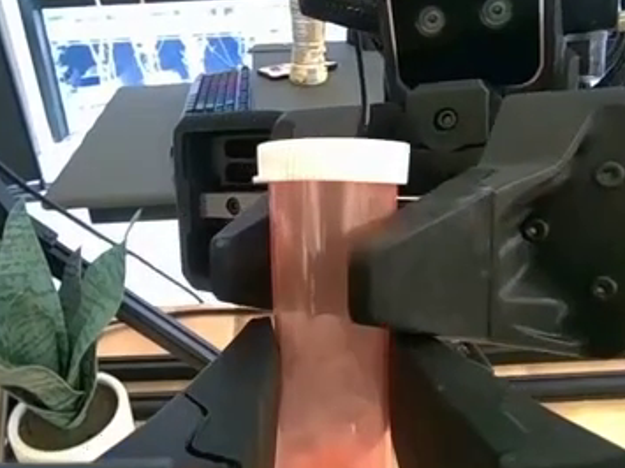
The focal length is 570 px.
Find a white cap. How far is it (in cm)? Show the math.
Position in the image: (294, 159)
Edge pixels: (258, 159), (407, 161)
Size in pixels = sqrt((407 - 258)^2 + (161 - 159)^2) = 149 px
Actual size: about 2.6 cm
Depth = focal length * actual size / size in pixels = 570 * 2.6 / 149 = 9.9 cm
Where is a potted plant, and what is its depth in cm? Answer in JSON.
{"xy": [32, 343], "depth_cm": 40.4}
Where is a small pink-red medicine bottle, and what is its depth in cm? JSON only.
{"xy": [333, 180], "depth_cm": 9.4}
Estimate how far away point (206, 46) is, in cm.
355.6
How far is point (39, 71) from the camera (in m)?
3.527
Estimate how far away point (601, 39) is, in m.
0.171
